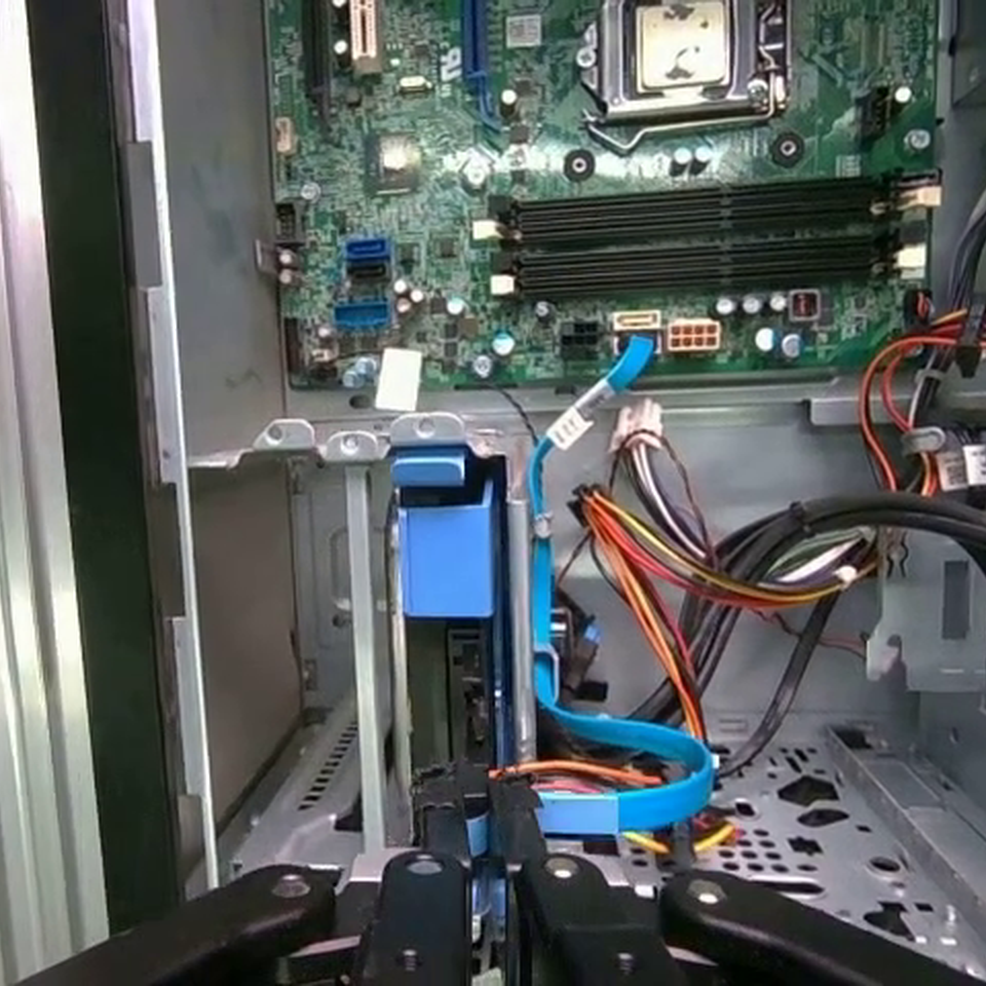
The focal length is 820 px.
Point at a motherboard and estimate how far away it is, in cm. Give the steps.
Position in the image: (522, 185)
Edge pixels: (276, 195), (937, 195)
Span in pixels = 937 - 276 = 661 px
Physical span: about 24.5 cm
Depth = focal length * physical span / span in pixels = 820 * 24.5 / 661 = 30.4 cm
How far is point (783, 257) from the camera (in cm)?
30.3
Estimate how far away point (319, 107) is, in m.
0.33
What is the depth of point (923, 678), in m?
0.28
